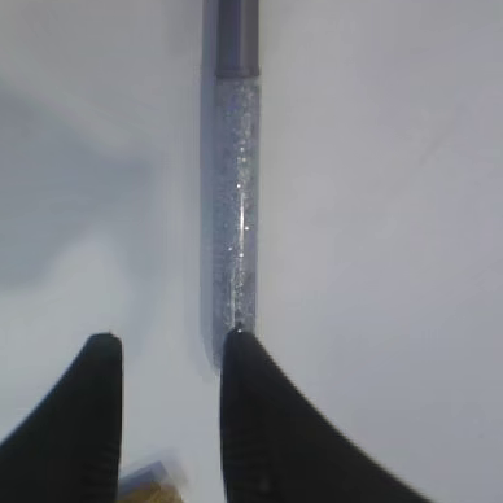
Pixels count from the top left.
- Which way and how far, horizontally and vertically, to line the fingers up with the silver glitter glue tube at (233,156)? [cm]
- 1.9 cm right and 1.9 cm up
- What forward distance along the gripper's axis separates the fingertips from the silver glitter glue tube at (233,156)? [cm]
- Around 8.4 cm
